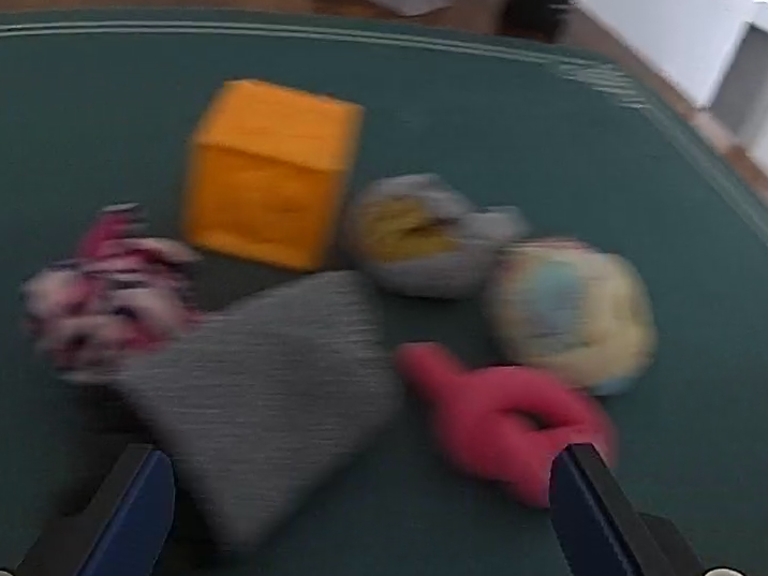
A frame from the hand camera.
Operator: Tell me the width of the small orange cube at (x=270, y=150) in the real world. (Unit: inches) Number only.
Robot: 2.3
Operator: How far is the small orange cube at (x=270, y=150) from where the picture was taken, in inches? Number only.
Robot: 9.5
